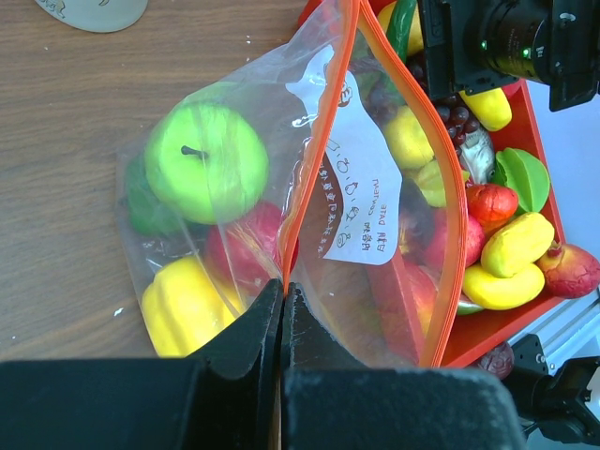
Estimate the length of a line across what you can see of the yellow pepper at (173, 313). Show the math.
True span ≈ 6.4 cm
Edge pixels: (149, 333), (214, 281)
Span in the image = √((214 − 149)² + (333 − 281)²) = 83 px
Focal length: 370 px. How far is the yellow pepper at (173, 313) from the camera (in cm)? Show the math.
Depth = focal length × true span ÷ span in the image = 370 × 6.4 ÷ 83 = 28.5 cm
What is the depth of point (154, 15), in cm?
34.7
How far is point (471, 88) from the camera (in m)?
0.335
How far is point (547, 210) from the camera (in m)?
0.477
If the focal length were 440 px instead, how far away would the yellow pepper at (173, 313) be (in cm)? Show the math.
Depth = focal length × true span ÷ span in the image = 440 × 6.4 ÷ 83 = 33.9 cm
